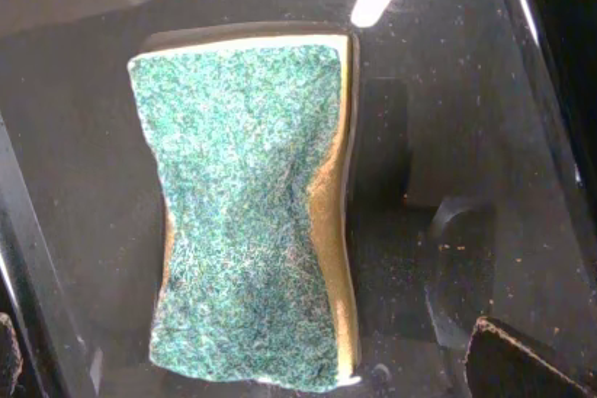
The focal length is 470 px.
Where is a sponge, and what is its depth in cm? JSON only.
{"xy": [244, 201], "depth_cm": 12.0}
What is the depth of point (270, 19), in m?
0.137
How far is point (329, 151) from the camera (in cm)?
11.6
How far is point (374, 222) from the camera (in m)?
0.136
